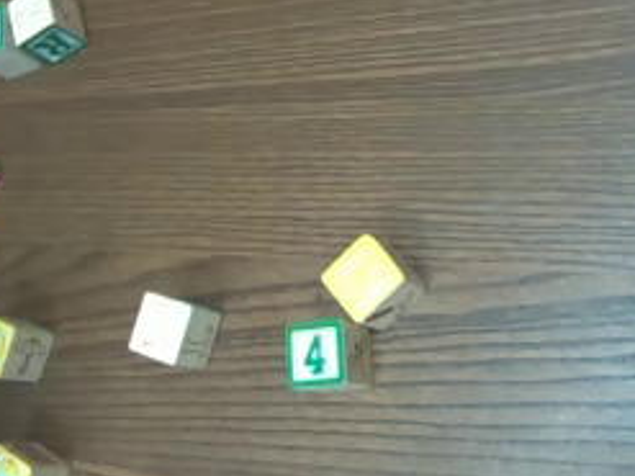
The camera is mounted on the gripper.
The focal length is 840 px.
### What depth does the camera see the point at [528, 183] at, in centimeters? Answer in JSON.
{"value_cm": 37.8}

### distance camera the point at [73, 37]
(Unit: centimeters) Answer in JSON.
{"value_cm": 51.2}

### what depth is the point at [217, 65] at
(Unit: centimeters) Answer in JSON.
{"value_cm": 47.3}

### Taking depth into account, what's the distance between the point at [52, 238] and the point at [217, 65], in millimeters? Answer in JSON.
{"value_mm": 141}

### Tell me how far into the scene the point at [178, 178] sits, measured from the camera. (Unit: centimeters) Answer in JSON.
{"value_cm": 46.9}

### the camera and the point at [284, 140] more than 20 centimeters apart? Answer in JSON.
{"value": true}

